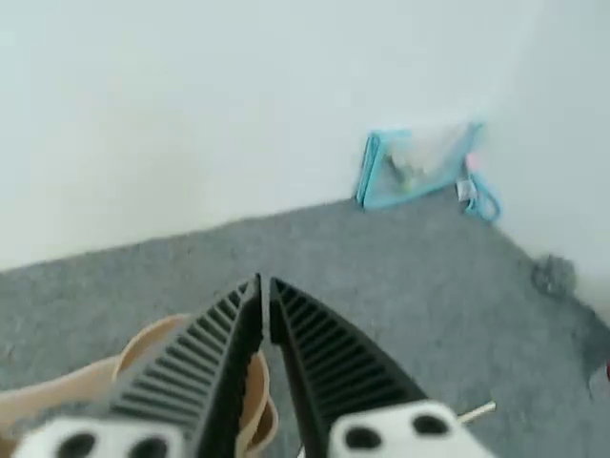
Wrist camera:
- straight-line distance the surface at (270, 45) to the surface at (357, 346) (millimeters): 388
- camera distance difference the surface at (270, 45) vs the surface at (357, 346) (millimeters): 325
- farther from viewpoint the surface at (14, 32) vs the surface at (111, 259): surface at (111, 259)
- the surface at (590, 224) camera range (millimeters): 592
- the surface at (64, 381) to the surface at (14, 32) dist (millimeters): 241
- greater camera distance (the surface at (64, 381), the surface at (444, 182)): surface at (444, 182)
